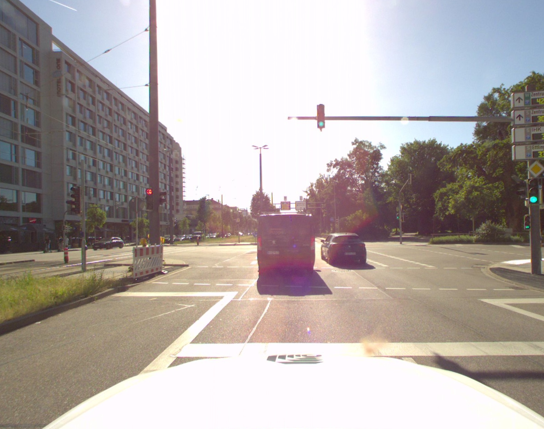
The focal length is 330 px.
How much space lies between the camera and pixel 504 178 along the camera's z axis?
3720 cm

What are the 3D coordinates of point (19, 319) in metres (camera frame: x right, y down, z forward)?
(-4.24, 1.77, 5.84)

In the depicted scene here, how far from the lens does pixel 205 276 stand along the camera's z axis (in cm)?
1161

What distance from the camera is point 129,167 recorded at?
253 ft

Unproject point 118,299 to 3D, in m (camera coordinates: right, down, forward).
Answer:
(-3.56, 1.99, 8.02)

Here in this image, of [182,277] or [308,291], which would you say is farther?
[182,277]

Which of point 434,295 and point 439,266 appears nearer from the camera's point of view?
point 434,295

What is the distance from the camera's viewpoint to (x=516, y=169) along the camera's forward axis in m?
36.1

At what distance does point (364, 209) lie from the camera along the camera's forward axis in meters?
50.6

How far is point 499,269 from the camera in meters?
12.0

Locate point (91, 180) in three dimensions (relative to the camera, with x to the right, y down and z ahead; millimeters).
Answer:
(-32612, -6039, 63213)

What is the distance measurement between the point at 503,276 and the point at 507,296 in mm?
3643

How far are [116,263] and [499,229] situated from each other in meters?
30.3

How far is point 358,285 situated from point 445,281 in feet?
9.09

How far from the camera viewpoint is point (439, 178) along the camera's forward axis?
2344 inches

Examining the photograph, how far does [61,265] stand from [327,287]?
49.7ft

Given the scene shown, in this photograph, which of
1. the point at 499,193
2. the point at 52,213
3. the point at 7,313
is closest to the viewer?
the point at 7,313

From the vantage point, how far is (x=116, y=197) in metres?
70.9

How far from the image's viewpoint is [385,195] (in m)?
63.5

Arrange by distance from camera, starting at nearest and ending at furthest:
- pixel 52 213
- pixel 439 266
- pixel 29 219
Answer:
pixel 439 266, pixel 29 219, pixel 52 213

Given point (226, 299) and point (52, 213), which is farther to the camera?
point (52, 213)

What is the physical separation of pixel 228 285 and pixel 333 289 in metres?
3.06

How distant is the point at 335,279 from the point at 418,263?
6031 millimetres
